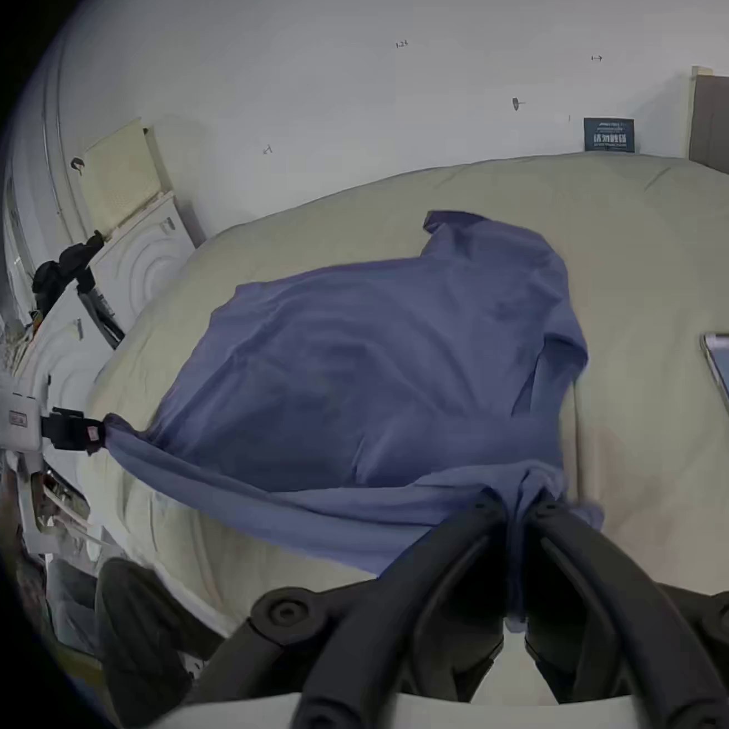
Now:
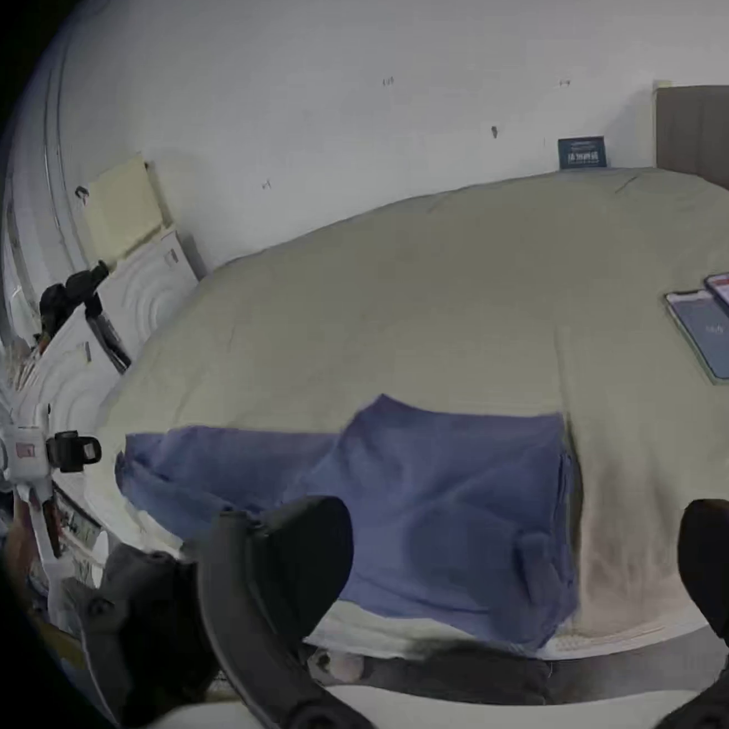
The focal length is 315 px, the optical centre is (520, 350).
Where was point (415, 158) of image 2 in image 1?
[427, 128]
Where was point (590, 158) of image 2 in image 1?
[618, 141]
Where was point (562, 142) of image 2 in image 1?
[588, 122]
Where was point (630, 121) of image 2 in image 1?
[664, 106]
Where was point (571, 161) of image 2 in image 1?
[596, 142]
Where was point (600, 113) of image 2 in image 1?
[633, 95]
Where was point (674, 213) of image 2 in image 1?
[713, 223]
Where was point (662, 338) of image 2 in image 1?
[697, 399]
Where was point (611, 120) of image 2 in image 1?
[644, 103]
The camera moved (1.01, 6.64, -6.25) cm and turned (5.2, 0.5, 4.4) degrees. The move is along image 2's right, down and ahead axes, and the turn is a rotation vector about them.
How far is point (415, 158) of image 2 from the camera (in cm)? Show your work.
Match in image 1: (427, 128)
Lens distortion: too large to triangulate
Estimated depth ≈ 97.1 cm
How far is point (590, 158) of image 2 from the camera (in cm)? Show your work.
Match in image 1: (618, 141)
Lens distortion: too large to triangulate
Estimated depth ≈ 102.1 cm
